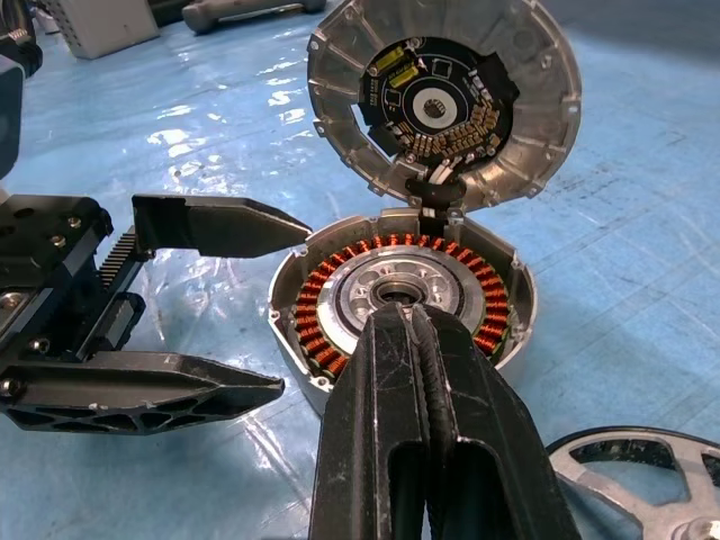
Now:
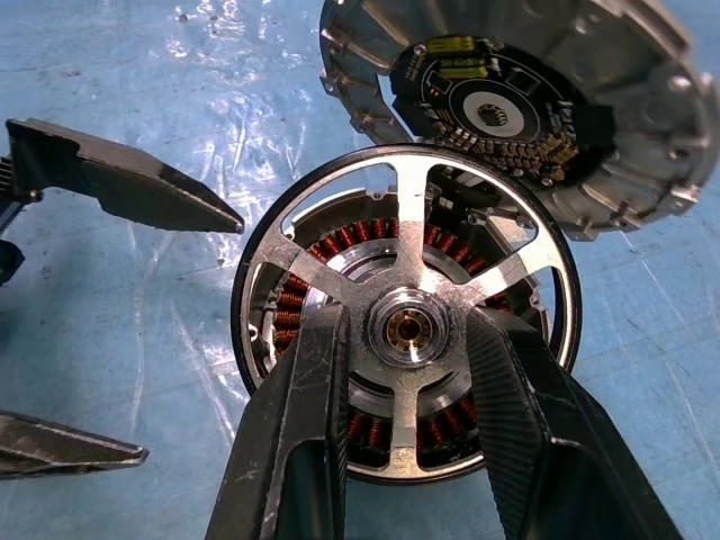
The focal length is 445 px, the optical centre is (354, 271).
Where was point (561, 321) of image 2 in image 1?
moved
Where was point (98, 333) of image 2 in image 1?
hidden
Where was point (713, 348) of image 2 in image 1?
[709, 279]
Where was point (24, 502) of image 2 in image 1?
out of view
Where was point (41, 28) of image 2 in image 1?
hidden
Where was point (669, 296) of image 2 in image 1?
[650, 251]
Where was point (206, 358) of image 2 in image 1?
hidden
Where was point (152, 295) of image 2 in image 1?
hidden
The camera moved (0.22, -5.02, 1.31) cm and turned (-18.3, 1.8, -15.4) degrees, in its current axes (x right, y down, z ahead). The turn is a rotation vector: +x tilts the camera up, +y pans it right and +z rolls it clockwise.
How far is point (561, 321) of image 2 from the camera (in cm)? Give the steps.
Same point in image 1: it moved, so can't triangulate
Estimated depth ≈ 10.2 cm
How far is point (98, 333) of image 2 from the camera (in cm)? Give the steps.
Same point in image 1: hidden, so can't triangulate
Estimated depth ≈ 17.2 cm
